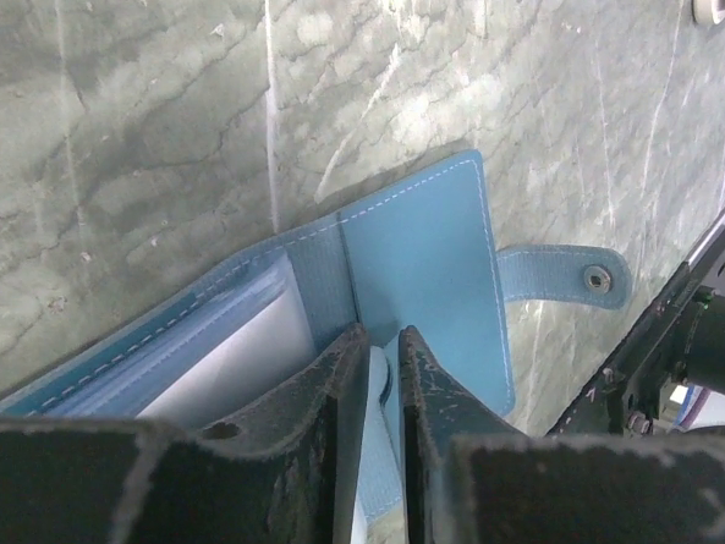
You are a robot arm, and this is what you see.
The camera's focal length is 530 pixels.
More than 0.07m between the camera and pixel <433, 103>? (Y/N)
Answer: Y.
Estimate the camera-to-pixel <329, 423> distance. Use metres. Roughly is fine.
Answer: ~0.08m.
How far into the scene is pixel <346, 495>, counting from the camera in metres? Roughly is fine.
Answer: ~0.11m.
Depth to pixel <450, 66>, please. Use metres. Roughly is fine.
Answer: ~0.15m.
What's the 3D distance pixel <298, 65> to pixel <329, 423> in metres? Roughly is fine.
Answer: ~0.08m.
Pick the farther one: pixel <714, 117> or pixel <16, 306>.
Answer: Pixel <714, 117>.
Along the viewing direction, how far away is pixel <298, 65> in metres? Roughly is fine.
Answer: ~0.12m.
